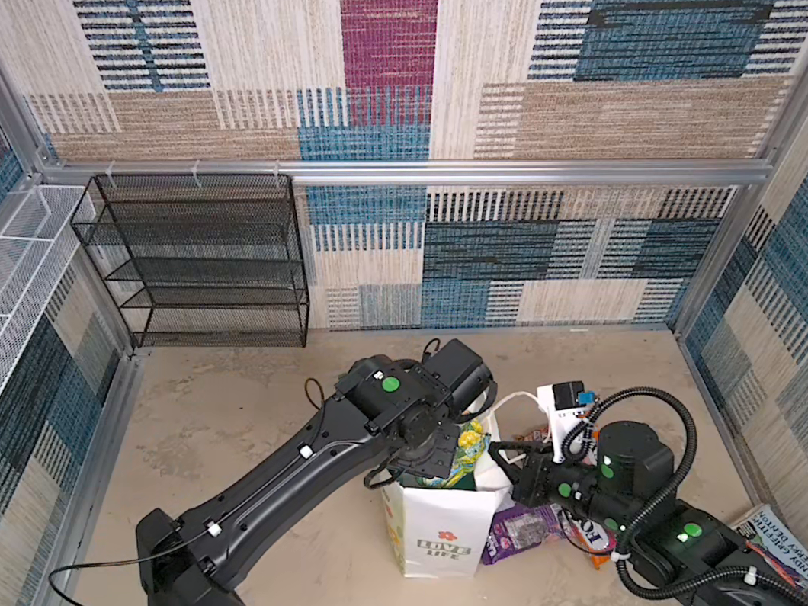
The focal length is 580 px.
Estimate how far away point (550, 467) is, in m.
0.665
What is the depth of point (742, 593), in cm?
50.4
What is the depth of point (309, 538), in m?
0.941
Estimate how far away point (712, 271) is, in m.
1.160
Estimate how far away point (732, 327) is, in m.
1.116
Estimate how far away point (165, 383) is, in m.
1.159
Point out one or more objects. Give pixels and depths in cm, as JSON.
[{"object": "black wire shelf rack", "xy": [203, 259], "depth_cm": 113.5}]
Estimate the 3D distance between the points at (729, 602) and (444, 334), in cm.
84.4
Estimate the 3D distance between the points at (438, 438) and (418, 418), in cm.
17.8
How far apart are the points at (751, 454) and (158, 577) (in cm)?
103.9
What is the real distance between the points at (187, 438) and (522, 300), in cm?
73.8
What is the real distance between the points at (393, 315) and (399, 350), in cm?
8.2
